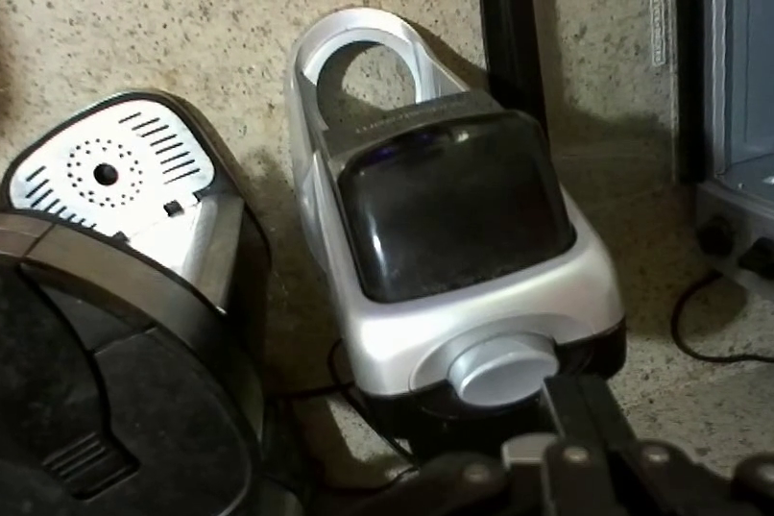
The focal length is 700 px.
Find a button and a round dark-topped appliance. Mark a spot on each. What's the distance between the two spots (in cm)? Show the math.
Button: pixel (505, 369), depth ≈ 24.9 cm
Round dark-topped appliance: pixel (75, 404), depth ≈ 33.7 cm
Offset across the image ≈ 19.9 cm
Depth offset = 33.7 - 24.9 = 8.8 cm
Total distance = √(offset across the image² + depth offset²) = √(19.9² + 8.8²) = 21.8 cm
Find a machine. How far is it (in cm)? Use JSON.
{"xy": [458, 206], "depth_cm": 25.3}
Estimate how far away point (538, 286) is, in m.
0.254
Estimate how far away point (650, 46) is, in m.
0.629
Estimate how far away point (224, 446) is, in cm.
36.5
